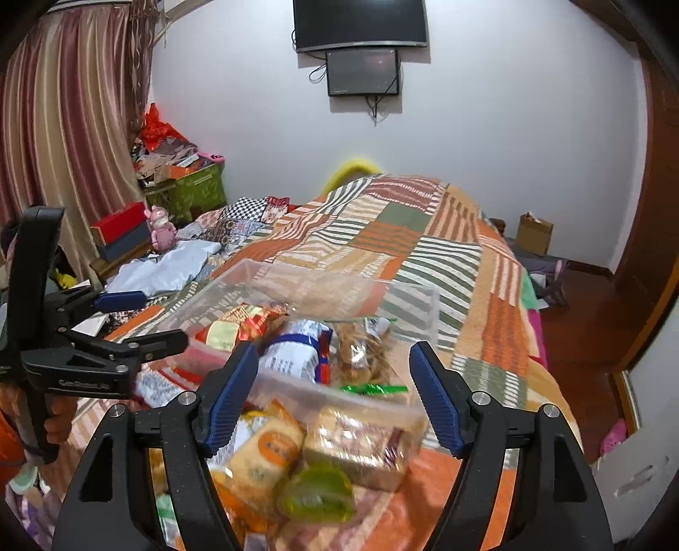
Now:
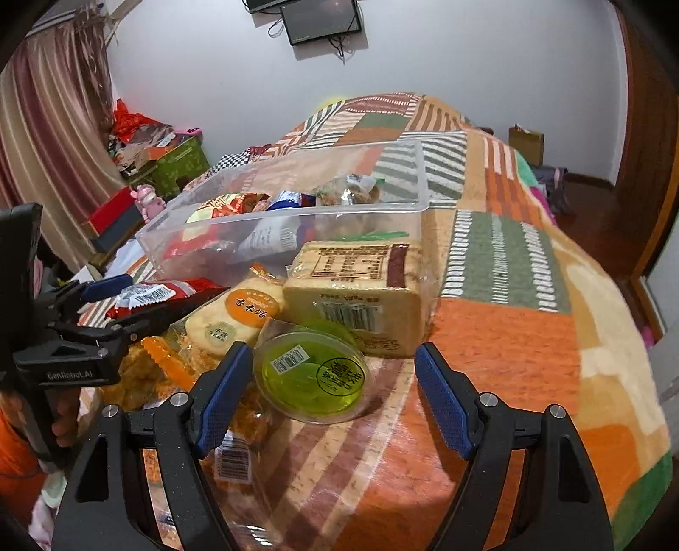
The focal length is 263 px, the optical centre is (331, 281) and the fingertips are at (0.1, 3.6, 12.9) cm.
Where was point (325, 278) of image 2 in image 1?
[338, 447]
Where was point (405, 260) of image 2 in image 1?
[399, 442]
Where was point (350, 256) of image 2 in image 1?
[359, 431]
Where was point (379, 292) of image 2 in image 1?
[375, 466]
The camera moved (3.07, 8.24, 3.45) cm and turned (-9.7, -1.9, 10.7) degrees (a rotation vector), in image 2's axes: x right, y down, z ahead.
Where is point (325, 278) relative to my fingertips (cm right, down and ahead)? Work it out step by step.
Same point in image 1: (338, 447)
Lens distortion: too large to triangulate
Depth: about 13.1 cm
Right of the camera = (x - centre x) * depth / focal length = (325 - 331) * 13.1 / 263 = -0.3 cm
Down from the camera = (y - centre y) * depth / focal length = (278 - 281) * 13.1 / 263 = -0.1 cm
From the fingertips = (right, down, depth) - fingertips = (-0.3, -0.1, 13.1) - (0.1, 3.6, 12.9) = (-0.4, -3.7, 0.2) cm
Would closing now pinch that exact spot? no
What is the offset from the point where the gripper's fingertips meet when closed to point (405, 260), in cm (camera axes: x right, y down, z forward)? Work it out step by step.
Same point in image 1: (399, 442)
Lens distortion: too large to triangulate
Depth: about 12.6 cm
Right of the camera = (x - centre x) * depth / focal length = (405 - 331) * 12.6 / 263 = 3.5 cm
Down from the camera = (y - centre y) * depth / focal length = (260 - 281) * 12.6 / 263 = -1.0 cm
From the fingertips = (right, down, depth) - fingertips = (3.5, -1.0, 12.6) - (0.1, 3.6, 12.9) = (3.4, -4.6, -0.3) cm
Would closing now pinch that exact spot? no
